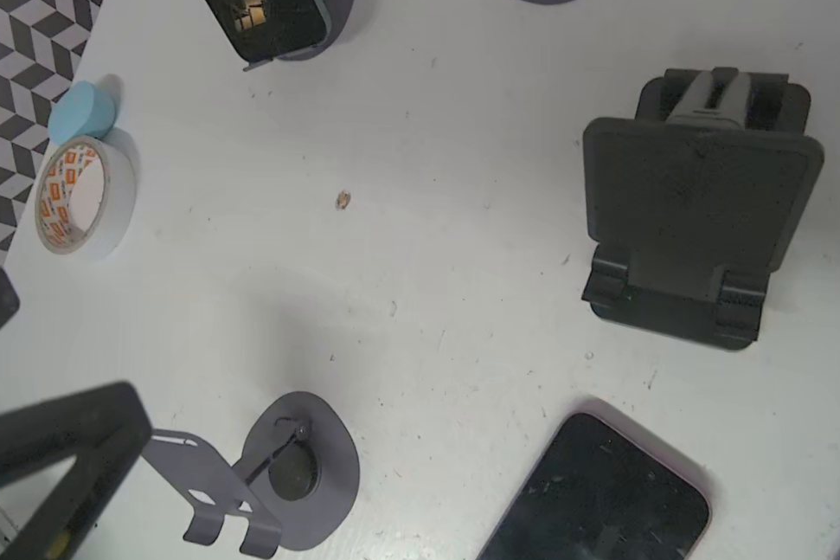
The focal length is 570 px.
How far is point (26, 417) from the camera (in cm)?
11.2
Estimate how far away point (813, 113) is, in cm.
25.9
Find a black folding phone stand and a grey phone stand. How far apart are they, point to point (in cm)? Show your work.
Black folding phone stand: at (703, 170), depth ≈ 18.6 cm
Grey phone stand: at (288, 488), depth ≈ 34.1 cm
Gap in the image plane ≈ 21.3 cm
Depth gap = 34.1 - 18.6 = 15.5 cm
Total distance = sqrt(gap in the image plane^2 + depth gap^2) = sqrt(21.3^2 + 15.5^2) = 26.3 cm
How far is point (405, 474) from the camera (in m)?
0.318
